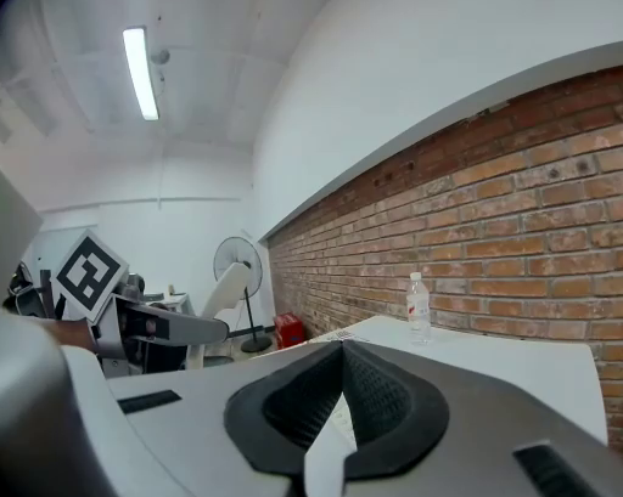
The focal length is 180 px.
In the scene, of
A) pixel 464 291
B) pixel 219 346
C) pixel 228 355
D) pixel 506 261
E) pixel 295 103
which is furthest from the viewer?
pixel 219 346

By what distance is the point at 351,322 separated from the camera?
104.0 cm

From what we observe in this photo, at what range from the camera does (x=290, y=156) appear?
4.581ft

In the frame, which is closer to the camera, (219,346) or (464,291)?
(464,291)

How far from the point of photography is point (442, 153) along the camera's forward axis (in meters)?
0.496

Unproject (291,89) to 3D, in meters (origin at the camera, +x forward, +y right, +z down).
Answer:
(1.380, -0.231, -1.434)

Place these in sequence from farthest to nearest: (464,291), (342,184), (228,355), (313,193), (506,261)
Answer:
(228,355)
(313,193)
(342,184)
(464,291)
(506,261)

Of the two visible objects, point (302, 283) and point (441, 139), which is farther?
point (302, 283)

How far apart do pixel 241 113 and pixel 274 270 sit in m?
2.319

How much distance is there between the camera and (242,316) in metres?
2.766

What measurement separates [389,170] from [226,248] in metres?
2.446

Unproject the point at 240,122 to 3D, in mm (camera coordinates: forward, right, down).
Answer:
(2473, -1138, -1911)

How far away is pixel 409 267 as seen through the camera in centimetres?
65.8

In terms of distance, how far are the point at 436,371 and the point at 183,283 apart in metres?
3.174

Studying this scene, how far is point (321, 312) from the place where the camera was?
137.6 centimetres

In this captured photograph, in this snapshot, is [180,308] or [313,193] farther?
[180,308]

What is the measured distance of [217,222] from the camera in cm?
279.7

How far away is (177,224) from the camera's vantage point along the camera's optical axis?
254.9 centimetres

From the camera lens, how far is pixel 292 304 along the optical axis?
200.2 centimetres

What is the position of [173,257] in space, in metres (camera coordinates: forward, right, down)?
(2.490, -2.063, 0.118)

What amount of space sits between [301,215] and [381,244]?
3.139 feet

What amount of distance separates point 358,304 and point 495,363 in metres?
0.727

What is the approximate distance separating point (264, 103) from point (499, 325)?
3.096 meters
